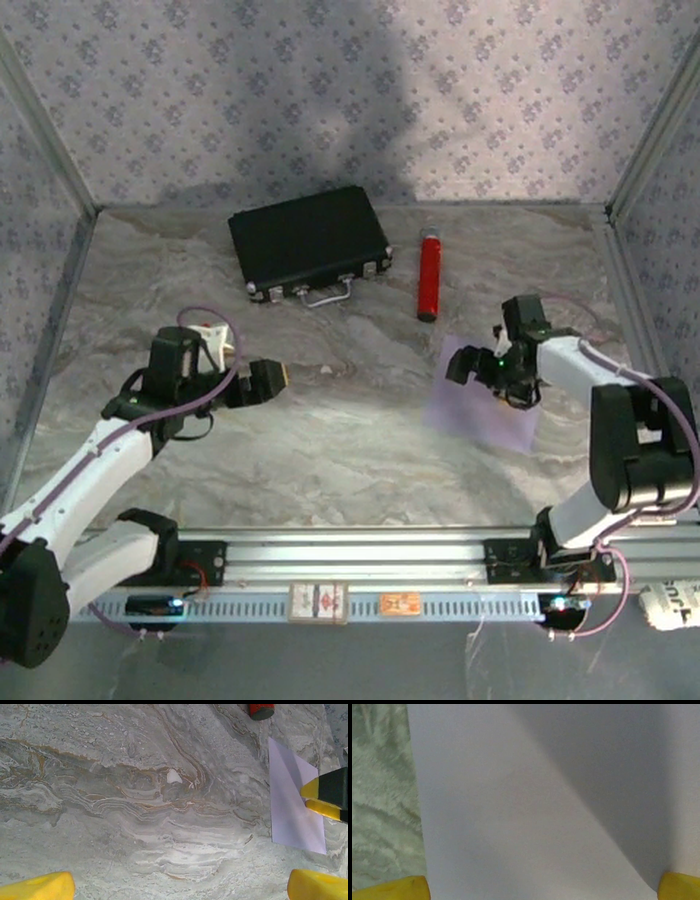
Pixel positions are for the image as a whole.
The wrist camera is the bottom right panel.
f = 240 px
Would the hand remain short of the sheet located at (x=542, y=771) following a 12mm forward move along its axis?
Yes

To aim at the sheet located at (x=542, y=771), where should the TCP go, across and up or down? Tell me briefly.
About 1mm to the left and 39mm up.

